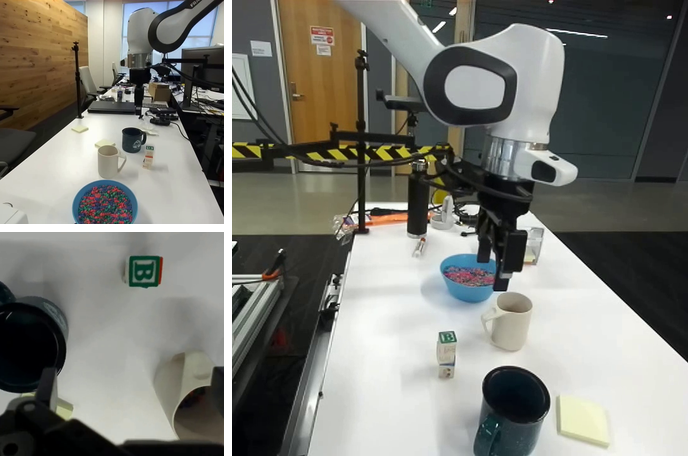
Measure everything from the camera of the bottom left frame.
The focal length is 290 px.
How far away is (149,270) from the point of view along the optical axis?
278mm

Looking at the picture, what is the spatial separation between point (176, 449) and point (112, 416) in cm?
34.5

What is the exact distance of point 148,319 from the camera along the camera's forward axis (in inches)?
15.25

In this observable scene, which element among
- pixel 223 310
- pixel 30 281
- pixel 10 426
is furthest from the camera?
pixel 223 310

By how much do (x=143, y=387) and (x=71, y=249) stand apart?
0.703 ft

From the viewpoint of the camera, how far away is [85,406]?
425 mm

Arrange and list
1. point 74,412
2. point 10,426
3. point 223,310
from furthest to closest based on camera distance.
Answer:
point 74,412
point 223,310
point 10,426

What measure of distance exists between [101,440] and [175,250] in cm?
31.9

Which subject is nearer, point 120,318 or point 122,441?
point 120,318

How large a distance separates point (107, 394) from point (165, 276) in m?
0.181

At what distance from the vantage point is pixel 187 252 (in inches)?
14.33

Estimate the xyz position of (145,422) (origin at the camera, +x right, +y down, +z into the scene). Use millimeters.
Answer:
(50, 117, 439)

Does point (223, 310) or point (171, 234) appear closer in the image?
point (171, 234)

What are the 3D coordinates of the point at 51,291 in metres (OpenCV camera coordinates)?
(-0.078, -0.068, 0.369)

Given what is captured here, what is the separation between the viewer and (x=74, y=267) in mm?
361

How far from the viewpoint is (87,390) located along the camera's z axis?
417 millimetres

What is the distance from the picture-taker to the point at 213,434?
342 mm

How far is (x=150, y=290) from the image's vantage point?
37.6cm

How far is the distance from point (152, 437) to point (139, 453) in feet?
1.229

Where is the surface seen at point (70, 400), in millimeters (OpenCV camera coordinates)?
(-61, 83, 420)

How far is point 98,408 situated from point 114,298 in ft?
0.540

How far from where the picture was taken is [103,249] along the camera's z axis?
35.7 cm

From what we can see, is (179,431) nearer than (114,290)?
Yes
